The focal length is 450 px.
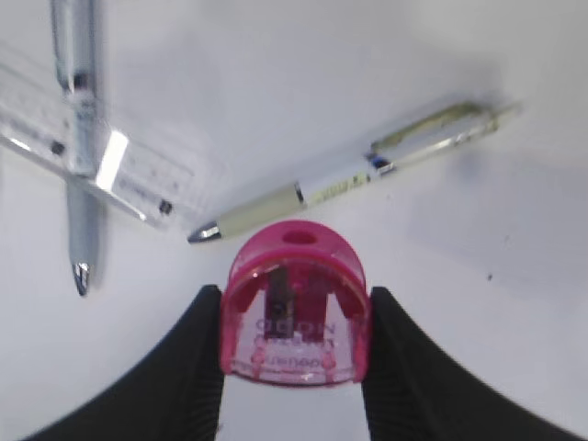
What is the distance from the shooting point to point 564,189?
0.194 m

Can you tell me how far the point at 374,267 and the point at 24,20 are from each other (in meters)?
0.182

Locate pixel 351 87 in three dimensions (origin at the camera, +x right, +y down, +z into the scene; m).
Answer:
(0.023, -0.048, 0.187)

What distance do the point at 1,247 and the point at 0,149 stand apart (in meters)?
0.047

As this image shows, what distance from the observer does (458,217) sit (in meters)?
0.200

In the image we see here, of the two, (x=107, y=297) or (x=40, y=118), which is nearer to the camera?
(x=40, y=118)

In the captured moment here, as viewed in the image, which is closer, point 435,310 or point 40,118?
point 40,118

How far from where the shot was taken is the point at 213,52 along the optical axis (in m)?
0.186

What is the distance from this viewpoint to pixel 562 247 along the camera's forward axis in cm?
20.0

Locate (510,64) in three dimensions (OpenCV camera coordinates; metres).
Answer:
(0.085, -0.055, 0.181)

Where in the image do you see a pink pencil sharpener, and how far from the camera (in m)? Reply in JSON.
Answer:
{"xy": [296, 304], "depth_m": 0.102}

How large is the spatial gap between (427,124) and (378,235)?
5.3 cm

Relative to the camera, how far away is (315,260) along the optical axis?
10.0 cm

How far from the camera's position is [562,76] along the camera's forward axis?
18.1cm

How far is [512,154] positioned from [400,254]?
0.064 m

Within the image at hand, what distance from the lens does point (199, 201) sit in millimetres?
204

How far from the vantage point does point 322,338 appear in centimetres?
10.3

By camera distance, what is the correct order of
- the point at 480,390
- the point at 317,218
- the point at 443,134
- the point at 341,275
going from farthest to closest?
the point at 317,218
the point at 443,134
the point at 341,275
the point at 480,390
